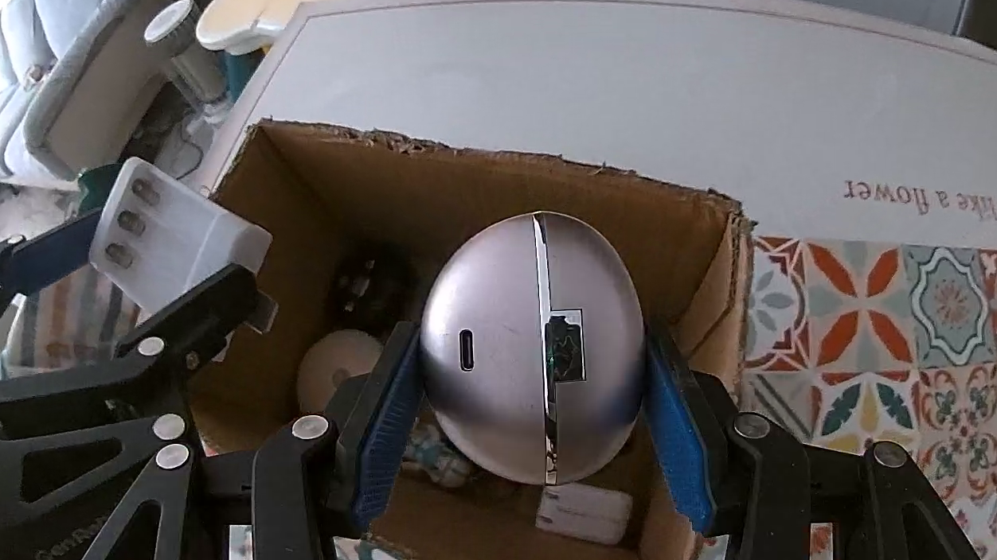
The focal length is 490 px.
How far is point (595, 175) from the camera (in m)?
0.179
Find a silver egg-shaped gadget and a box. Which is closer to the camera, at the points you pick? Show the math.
Silver egg-shaped gadget: at (533, 340), depth ≈ 9.7 cm
Box: at (325, 189), depth ≈ 26.0 cm
Depths: 9.7 < 26.0
Closer: silver egg-shaped gadget
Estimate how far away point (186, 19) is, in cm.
107.8
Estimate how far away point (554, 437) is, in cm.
9.5
